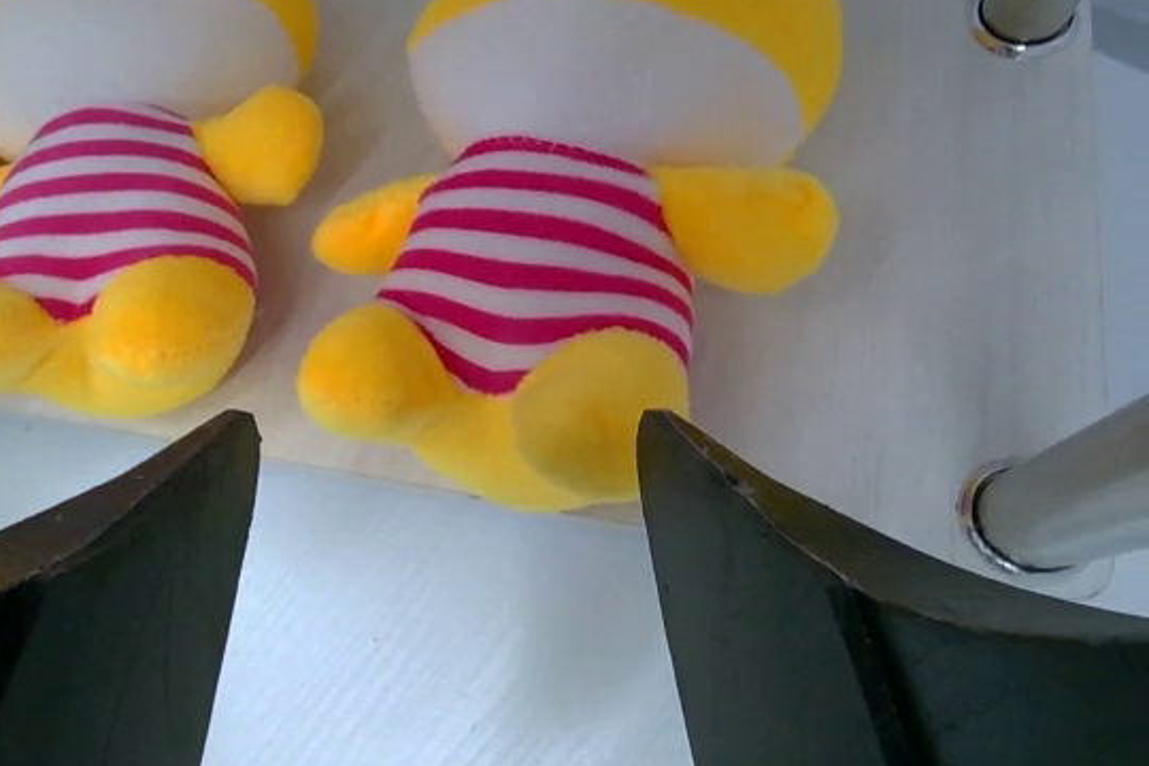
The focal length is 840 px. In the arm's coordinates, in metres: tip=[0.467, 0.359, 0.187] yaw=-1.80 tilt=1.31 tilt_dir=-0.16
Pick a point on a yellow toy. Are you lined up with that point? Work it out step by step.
Yellow toy: at (626, 62)
Going straight down, the gripper lands at: (499, 492)
Gap right in the image ~ 0.038 m
Gap up in the image ~ 0.096 m
Image right, in the arm's axes = (cos(yaw), sin(yaw)) = (cos(-1.80), sin(-1.80)) = (-0.227, -0.974)
Image up, in the arm's axes = (-sin(yaw), cos(yaw)) = (0.974, -0.227)
Move = gap right * image right + gap up * image up = 0.038 * (-0.227, -0.974) + 0.096 * (0.974, -0.227) = (0.085, -0.059) m
Target = tip + move = (0.467, 0.359) + (0.085, -0.059) = (0.552, 0.300) m
Length of the move = sqrt(0.085**2 + (-0.059)**2) = 0.103 m
Lined up (within 0.02 m)? 0.103 >= 0.02, so no
